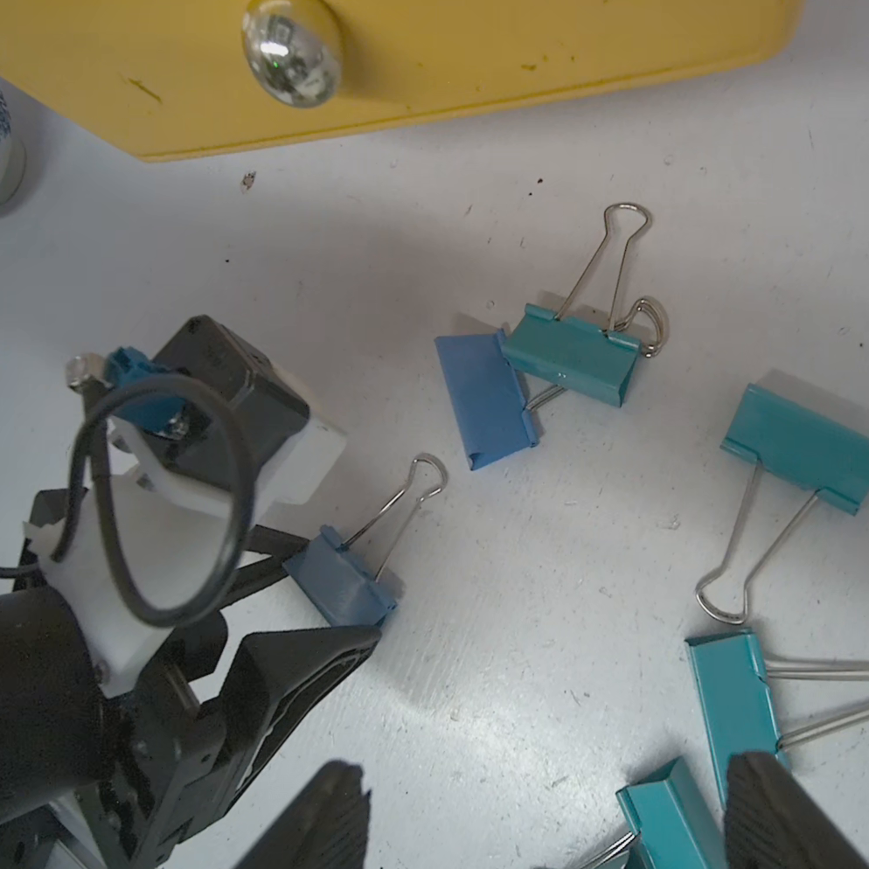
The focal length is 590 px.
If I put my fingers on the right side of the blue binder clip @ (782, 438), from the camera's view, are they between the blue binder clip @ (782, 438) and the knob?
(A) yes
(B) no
B
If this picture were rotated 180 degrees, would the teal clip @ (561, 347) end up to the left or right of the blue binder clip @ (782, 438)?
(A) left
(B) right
B
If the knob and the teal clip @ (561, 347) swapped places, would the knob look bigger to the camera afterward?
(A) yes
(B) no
B
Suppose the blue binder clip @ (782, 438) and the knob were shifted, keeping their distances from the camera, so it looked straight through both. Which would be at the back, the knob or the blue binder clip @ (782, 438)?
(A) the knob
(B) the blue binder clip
B
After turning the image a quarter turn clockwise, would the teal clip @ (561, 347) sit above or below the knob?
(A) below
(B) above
A
